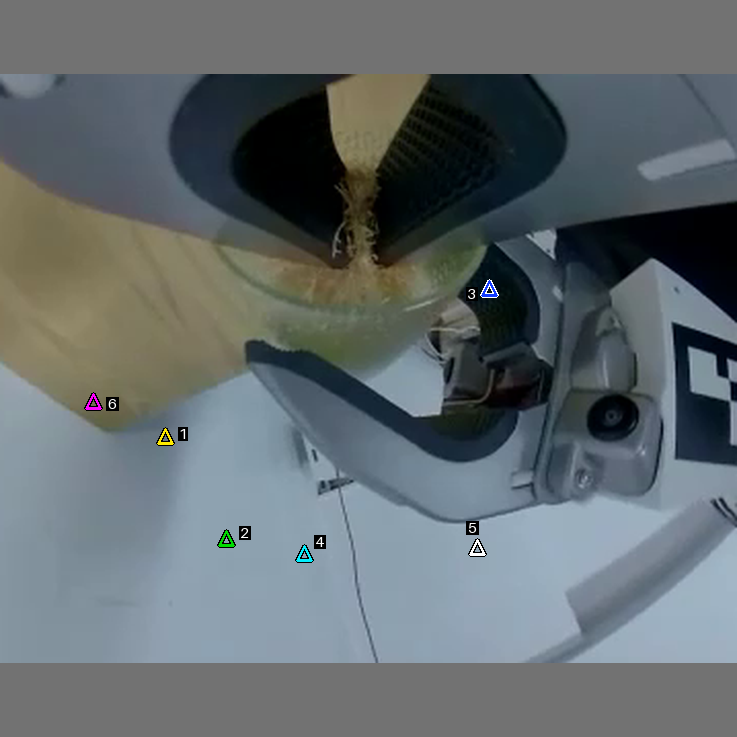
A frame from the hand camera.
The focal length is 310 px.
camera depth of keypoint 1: 50.0 centimetres
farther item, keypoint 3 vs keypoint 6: keypoint 6
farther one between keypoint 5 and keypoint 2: keypoint 5
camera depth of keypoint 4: 82.7 centimetres
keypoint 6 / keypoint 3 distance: 46.1 centimetres
